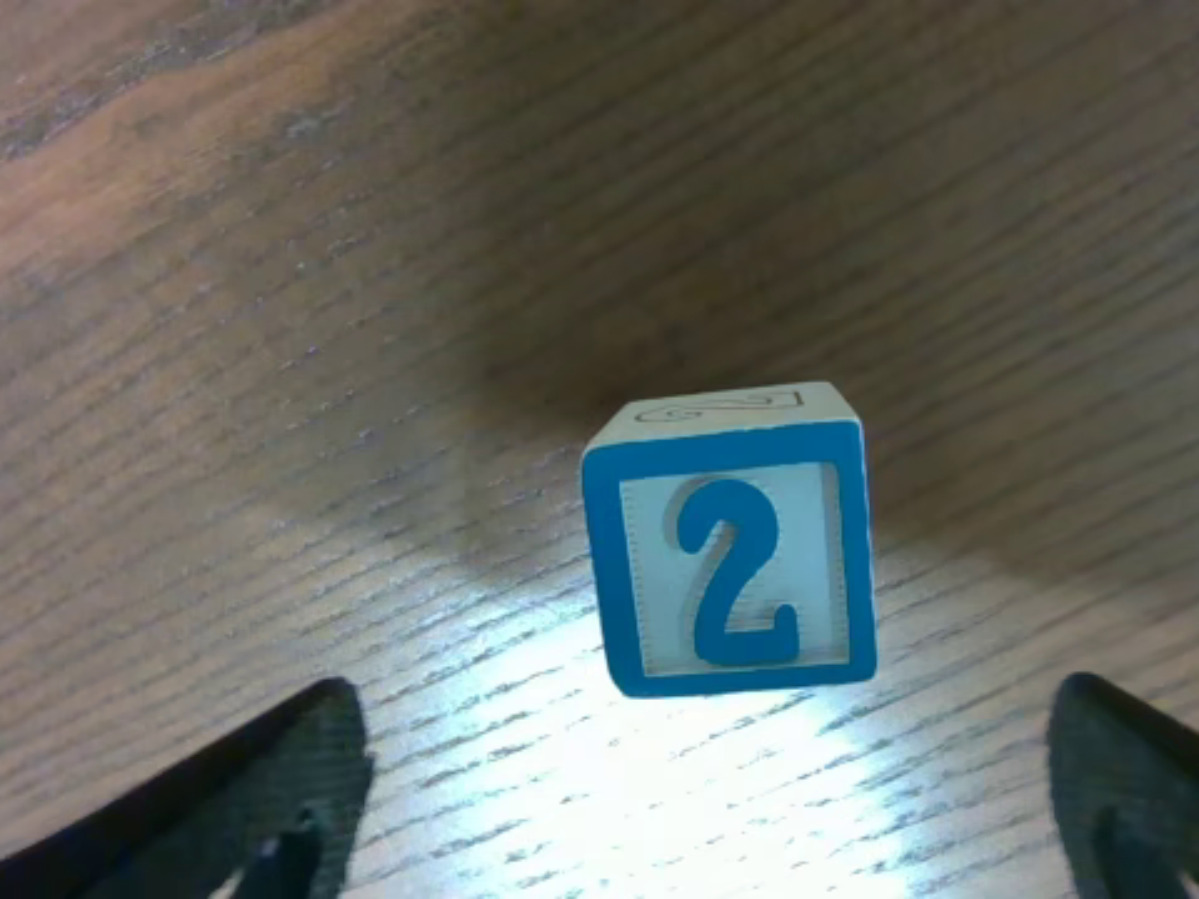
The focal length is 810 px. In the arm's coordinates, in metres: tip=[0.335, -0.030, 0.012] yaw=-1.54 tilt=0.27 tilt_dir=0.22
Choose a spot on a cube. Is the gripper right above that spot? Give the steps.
Cube: at (723, 473)
Spot straight below the gripper: (705, 654)
Offset right in the picture ≈ 0.003 m
Offset up in the picture ≈ 0.033 m
Picture right, in the arm's axes = (cos(yaw), sin(yaw)) = (cos(-1.54), sin(-1.54)) = (0.031, -1.000)
Picture up, in the arm's axes = (-sin(yaw), cos(yaw)) = (1.000, 0.031)
Move = offset right × picture right + offset up × picture up = 0.003 × (0.031, -1.000) + 0.033 × (1.000, 0.031) = (0.033, -0.002) m
New position = tip + move = (0.335, -0.030) + (0.033, -0.002) = (0.368, -0.032) m
Distance to move = √(0.033² + (-0.002)²) = 0.033 m
Lined up (within 0.02 m)? 0.033 ≥ 0.02, so no
